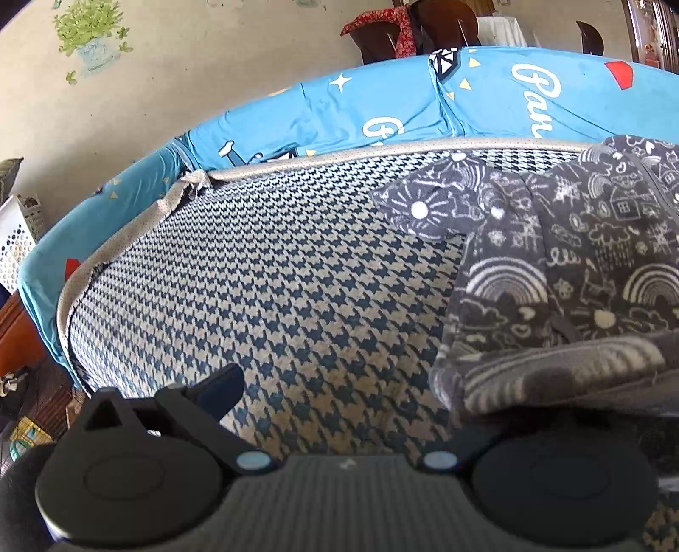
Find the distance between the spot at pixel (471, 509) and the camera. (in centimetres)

4.6 centimetres.

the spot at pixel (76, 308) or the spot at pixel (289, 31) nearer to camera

The spot at pixel (76, 308).

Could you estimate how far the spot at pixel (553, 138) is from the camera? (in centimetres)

38.5 centimetres.

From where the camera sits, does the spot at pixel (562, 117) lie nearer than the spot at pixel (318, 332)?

No.

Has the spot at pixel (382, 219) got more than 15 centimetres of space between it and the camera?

Yes.

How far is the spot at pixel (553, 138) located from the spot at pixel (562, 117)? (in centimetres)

4.4 centimetres.

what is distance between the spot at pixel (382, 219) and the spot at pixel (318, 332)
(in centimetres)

17.3 centimetres.

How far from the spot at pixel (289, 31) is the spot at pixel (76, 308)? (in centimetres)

164.4 centimetres.

